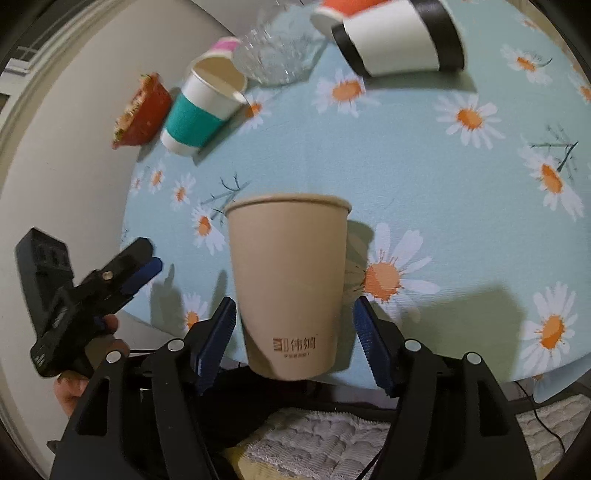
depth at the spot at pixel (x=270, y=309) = 9.3 cm
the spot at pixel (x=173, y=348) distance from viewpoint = 7.1 cm
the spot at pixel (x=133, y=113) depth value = 30.9 cm
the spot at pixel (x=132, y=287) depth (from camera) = 20.0 cm
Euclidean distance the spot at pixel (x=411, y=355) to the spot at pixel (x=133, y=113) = 52.7 cm
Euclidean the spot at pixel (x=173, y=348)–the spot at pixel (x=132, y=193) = 43.3 cm
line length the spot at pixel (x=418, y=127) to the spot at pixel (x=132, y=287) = 30.1 cm
